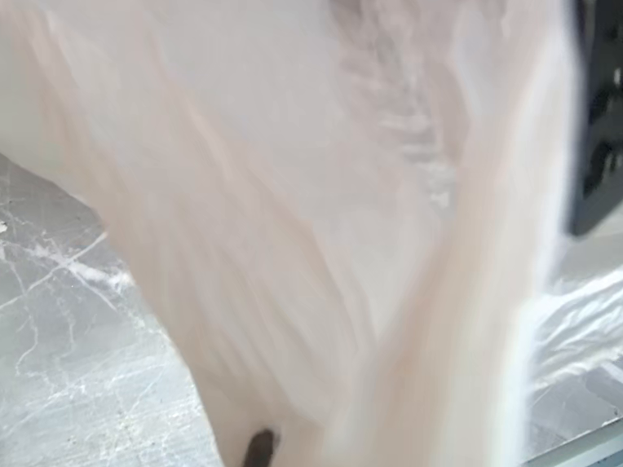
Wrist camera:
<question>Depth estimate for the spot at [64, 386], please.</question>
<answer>263 mm or so.</answer>
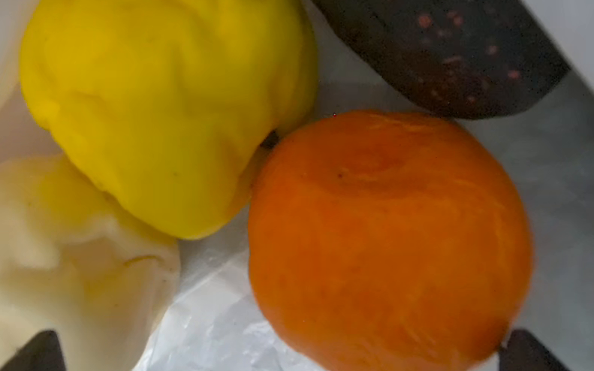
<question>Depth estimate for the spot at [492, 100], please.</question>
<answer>112 mm or so.</answer>
